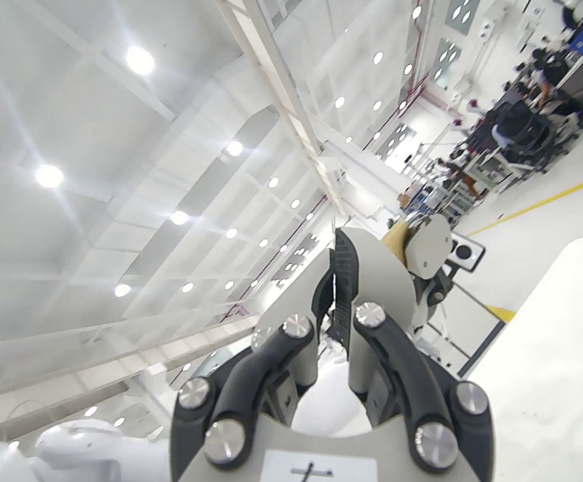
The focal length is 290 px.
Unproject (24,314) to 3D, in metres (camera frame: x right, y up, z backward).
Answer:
(-3.113, -0.844, -3.376)

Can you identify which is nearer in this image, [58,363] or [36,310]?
[36,310]

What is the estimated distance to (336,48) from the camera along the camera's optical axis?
4.12m

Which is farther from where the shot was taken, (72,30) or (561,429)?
(72,30)

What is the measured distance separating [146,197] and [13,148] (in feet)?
4.22

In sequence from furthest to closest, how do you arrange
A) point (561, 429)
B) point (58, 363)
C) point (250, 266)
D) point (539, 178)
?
point (250, 266) > point (58, 363) > point (539, 178) > point (561, 429)

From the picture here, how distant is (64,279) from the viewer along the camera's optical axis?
3.43m

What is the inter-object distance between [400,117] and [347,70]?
6.921ft

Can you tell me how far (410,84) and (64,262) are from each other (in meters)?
7.07

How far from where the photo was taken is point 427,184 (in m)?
5.37

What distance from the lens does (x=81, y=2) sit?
226.7cm

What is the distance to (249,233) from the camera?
5614 millimetres

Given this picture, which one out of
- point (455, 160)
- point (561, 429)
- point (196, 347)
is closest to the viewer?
point (561, 429)

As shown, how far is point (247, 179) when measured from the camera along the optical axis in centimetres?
467.7

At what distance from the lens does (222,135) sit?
3.77m

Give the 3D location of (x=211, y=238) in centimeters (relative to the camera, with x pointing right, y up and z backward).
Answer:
(-130.2, 6.2, -492.1)

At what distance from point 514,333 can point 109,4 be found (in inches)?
137.70

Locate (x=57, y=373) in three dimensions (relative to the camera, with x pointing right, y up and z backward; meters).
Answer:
(-3.161, -1.776, -3.885)

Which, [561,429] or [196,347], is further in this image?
[196,347]

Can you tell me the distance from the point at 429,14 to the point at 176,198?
589.4 cm

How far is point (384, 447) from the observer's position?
0.06 meters

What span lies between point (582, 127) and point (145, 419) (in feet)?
25.90

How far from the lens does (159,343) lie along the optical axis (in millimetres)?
5247
